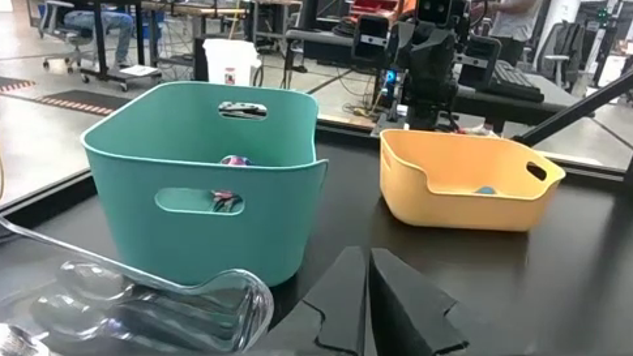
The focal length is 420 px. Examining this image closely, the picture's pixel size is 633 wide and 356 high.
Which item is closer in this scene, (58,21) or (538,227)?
(538,227)

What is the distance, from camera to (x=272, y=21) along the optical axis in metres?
5.138

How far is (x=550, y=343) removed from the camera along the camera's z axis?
323 millimetres

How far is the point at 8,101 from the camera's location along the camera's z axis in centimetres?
362.8

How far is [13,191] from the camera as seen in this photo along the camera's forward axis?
88.22 inches

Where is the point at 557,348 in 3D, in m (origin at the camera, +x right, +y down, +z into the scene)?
(0.189, 0.134, 0.319)

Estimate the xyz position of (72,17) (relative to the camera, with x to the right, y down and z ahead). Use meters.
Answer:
(-2.502, -1.644, 4.428)

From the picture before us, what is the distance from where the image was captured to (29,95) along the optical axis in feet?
12.543

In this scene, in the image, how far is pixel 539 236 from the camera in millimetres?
495

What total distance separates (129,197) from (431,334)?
279 millimetres

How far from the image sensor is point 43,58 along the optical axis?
4.838 m

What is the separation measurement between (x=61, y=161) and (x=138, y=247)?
275.8 cm

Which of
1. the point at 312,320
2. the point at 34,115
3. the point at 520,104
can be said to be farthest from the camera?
the point at 34,115

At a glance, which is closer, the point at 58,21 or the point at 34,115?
the point at 34,115

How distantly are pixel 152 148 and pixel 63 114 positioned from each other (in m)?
3.591

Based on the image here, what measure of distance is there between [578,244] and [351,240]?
27.4 cm

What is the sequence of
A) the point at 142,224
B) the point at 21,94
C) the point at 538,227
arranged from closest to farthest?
the point at 142,224 < the point at 538,227 < the point at 21,94

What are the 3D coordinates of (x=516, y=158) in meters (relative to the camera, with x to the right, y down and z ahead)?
(0.273, -0.027, 0.569)

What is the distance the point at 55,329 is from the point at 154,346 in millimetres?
76

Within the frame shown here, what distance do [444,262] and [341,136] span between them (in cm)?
38.3

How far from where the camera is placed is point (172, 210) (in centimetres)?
30.4

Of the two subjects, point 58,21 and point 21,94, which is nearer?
point 21,94

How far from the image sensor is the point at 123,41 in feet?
15.150
